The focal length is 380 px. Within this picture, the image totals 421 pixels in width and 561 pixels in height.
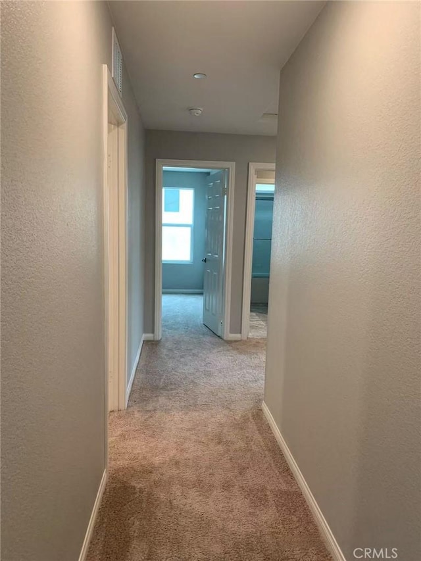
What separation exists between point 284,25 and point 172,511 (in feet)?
8.35

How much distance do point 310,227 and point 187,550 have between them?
1601 mm

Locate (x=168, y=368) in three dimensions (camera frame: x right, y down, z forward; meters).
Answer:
(-0.41, 0.85, 3.71)

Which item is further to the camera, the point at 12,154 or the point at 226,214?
the point at 226,214

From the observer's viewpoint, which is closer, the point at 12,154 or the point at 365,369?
the point at 12,154

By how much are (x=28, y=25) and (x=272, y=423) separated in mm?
2507

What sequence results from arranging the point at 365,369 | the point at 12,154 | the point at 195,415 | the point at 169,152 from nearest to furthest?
the point at 12,154 < the point at 365,369 < the point at 195,415 < the point at 169,152

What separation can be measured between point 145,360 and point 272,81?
108 inches

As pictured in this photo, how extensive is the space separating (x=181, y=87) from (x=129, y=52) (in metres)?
0.62

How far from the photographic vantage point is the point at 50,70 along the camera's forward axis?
1.06 metres

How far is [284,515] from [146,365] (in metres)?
2.17

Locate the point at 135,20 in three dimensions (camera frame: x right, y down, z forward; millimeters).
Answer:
(-400, -1379, 2029)

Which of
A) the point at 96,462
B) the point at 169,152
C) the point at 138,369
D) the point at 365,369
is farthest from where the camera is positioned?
the point at 169,152

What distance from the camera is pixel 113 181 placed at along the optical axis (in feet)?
8.53

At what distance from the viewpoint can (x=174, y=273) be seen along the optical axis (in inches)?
314

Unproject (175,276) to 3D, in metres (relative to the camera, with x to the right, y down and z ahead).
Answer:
(-0.72, -0.08, 7.98)

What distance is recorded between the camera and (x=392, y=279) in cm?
123

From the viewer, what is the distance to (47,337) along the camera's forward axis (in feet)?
3.52

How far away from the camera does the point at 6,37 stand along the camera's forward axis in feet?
2.56

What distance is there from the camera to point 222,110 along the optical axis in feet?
11.5

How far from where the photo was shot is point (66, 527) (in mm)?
1298

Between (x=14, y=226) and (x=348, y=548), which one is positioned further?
(x=348, y=548)

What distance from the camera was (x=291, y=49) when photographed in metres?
2.29
